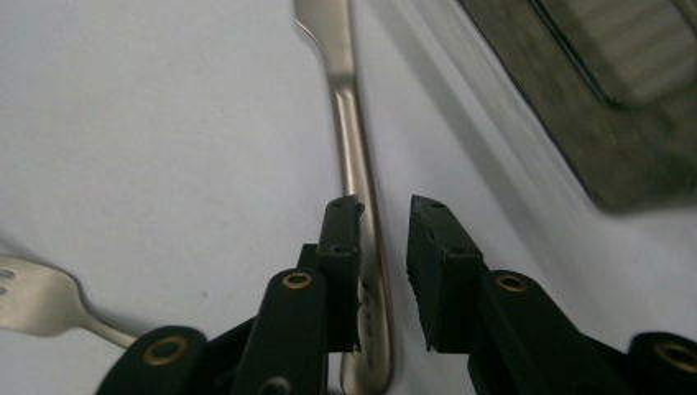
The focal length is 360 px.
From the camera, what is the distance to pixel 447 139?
131 mm

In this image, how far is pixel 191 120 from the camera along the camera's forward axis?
5.29 inches

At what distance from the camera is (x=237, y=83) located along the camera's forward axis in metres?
0.136

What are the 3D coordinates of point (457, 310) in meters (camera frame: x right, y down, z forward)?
(0.023, 0.023, 0.073)

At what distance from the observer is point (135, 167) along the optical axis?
13.2 cm

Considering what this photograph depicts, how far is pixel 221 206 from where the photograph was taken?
0.425ft

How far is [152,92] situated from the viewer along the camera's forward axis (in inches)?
5.37

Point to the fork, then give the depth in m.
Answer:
[38, 300], 0.125 m

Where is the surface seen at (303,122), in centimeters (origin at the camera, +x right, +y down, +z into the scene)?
(-1.7, -2.8, 13.3)

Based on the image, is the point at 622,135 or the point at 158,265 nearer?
the point at 622,135

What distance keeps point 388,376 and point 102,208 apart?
115mm

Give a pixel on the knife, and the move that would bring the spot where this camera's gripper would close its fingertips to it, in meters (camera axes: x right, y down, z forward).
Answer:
(354,148), offset (-0.007, -0.024, 0.018)

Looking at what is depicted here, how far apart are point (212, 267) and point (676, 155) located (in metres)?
0.142

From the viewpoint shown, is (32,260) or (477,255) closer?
(477,255)

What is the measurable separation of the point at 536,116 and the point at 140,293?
157 millimetres

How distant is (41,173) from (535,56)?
0.591 feet

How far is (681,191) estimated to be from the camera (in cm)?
9.9

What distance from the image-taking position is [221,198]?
0.427 ft

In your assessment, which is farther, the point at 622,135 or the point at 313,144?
the point at 313,144
